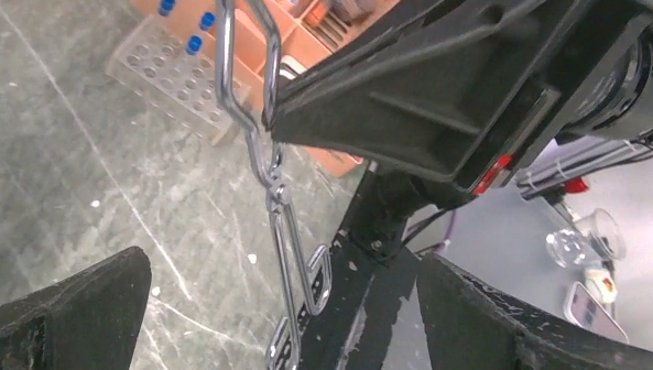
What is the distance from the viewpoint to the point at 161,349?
39.3 centimetres

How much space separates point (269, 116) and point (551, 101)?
0.336 ft

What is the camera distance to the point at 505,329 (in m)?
0.086

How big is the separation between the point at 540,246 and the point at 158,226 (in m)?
0.662

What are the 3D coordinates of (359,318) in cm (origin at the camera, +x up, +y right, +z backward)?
(-14.9, 3.6, -52.7)

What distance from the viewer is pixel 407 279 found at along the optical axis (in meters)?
0.600

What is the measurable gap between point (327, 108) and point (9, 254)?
1.059ft

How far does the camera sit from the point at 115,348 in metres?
0.117

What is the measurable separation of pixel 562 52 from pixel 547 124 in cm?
2.6

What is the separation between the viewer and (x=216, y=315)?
0.436 m

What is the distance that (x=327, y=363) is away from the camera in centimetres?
48.1

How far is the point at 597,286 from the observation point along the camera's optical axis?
2.810 feet

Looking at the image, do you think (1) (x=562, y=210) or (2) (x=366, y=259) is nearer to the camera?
(2) (x=366, y=259)

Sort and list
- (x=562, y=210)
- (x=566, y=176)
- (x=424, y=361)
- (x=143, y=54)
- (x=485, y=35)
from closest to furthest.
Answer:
1. (x=485, y=35)
2. (x=143, y=54)
3. (x=424, y=361)
4. (x=566, y=176)
5. (x=562, y=210)

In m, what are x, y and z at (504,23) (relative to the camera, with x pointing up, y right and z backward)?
(0.052, 0.057, -0.158)

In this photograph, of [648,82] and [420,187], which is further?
[420,187]

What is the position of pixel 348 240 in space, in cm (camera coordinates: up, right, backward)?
(-6.7, 2.6, -57.1)

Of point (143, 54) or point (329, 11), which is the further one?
point (329, 11)

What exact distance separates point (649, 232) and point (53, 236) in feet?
4.008

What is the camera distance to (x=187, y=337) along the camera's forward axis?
411mm

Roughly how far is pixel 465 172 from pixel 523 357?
0.409ft

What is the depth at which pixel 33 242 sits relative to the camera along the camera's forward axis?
14.50 inches

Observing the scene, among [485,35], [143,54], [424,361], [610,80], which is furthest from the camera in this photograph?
[424,361]
